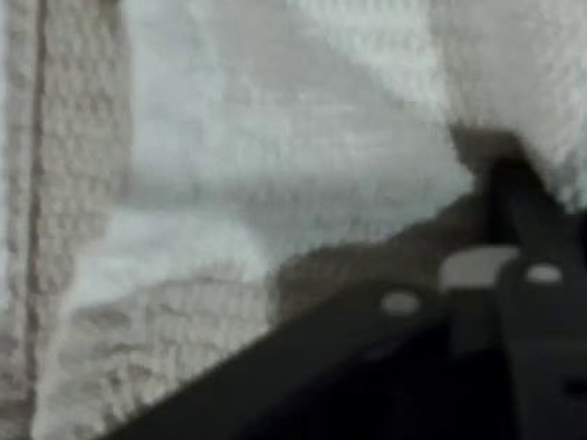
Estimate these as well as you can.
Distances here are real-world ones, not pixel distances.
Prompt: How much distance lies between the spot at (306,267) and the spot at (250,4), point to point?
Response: Approximately 0.042 metres

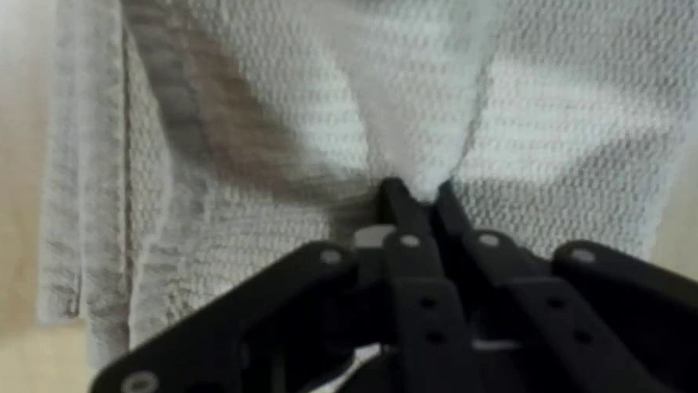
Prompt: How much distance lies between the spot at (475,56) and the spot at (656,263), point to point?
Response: Approximately 0.097 metres

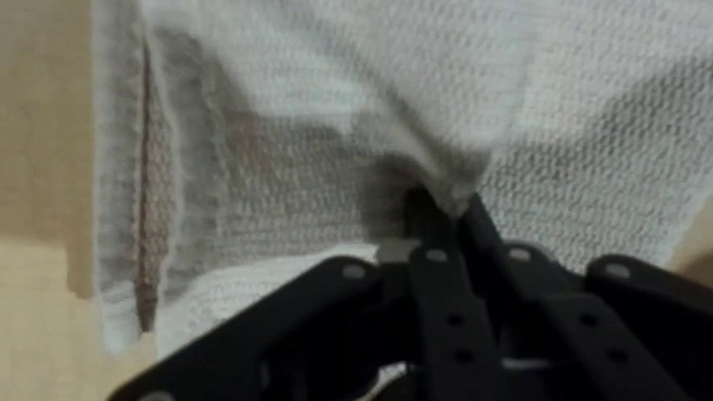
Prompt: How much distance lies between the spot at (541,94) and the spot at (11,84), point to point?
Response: Approximately 0.142 metres

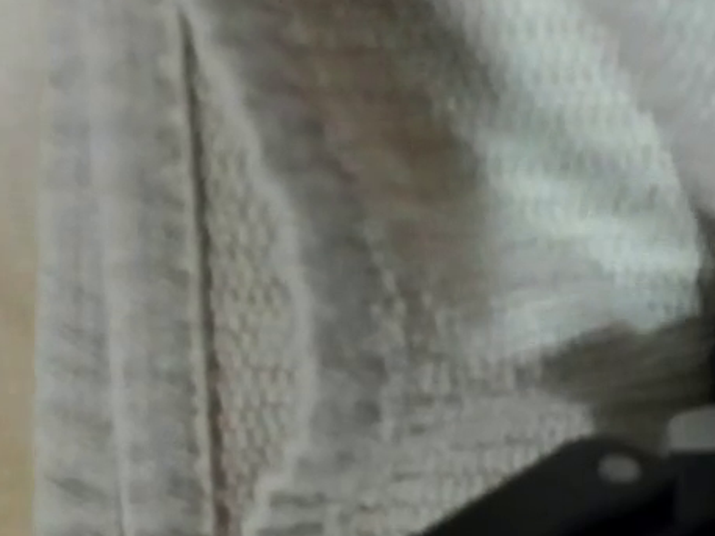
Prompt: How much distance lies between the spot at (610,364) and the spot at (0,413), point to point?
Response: Approximately 0.088 metres

